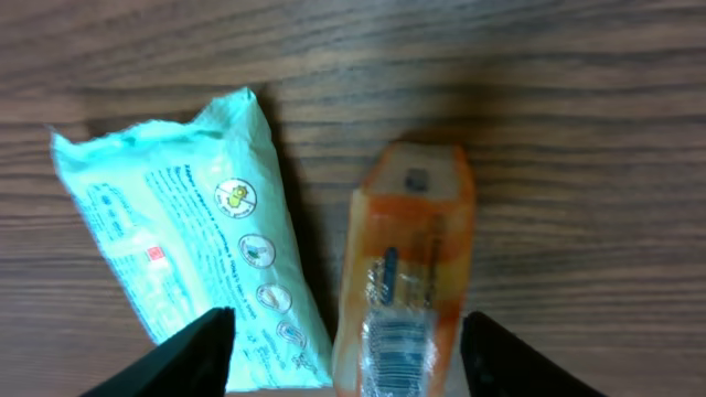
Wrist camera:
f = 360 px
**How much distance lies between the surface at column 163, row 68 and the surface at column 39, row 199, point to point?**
About 9.1 cm apart.

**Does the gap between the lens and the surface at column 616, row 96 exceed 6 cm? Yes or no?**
yes

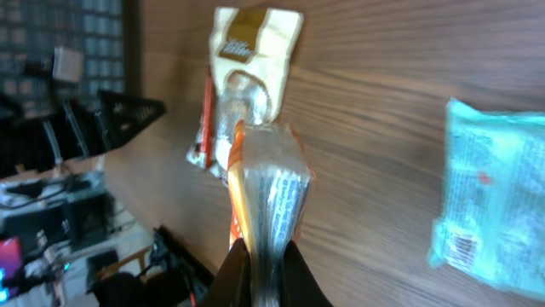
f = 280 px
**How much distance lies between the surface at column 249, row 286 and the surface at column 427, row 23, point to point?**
About 23.0 cm apart.

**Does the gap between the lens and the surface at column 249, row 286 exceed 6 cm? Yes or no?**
yes

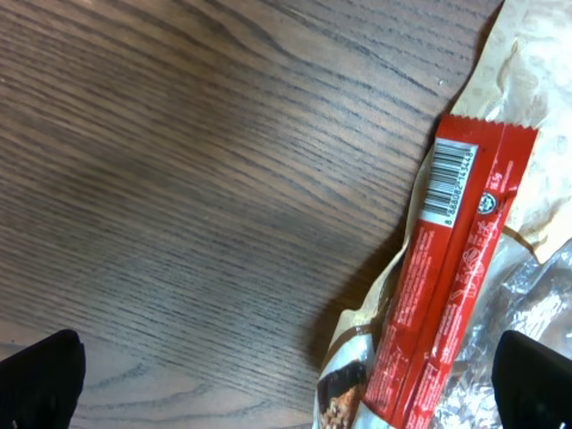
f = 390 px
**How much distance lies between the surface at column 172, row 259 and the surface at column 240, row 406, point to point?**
About 8.2 cm apart.

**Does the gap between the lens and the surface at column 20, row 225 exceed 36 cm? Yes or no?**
no

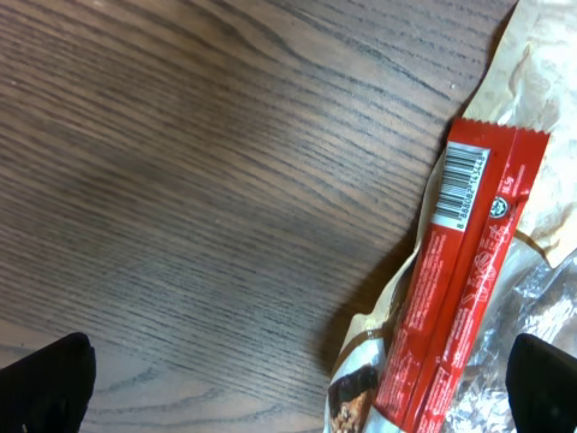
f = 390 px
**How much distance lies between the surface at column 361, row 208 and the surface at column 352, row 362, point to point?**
About 6.6 cm apart.

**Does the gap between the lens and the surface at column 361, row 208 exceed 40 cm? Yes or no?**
no

